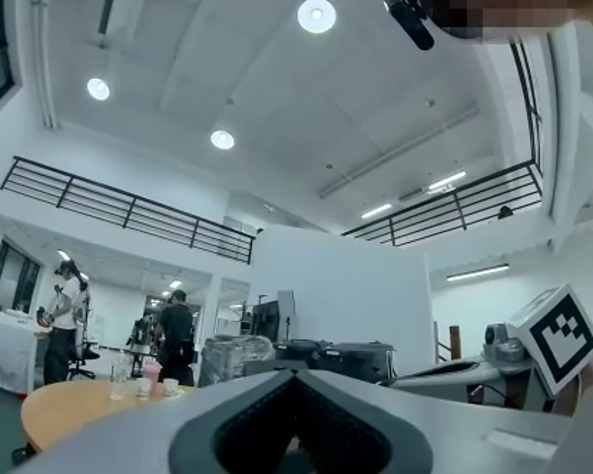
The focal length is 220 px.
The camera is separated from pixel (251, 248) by 5.74 m.
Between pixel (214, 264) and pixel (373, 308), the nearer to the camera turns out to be pixel (373, 308).
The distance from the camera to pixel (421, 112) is 4.76 m.
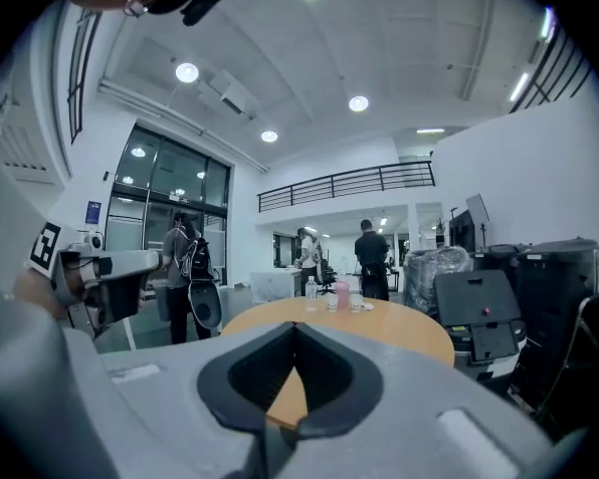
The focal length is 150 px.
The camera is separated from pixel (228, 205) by 4.92 m.
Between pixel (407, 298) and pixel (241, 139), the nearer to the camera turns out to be pixel (407, 298).
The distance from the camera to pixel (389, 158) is 4.18 m.
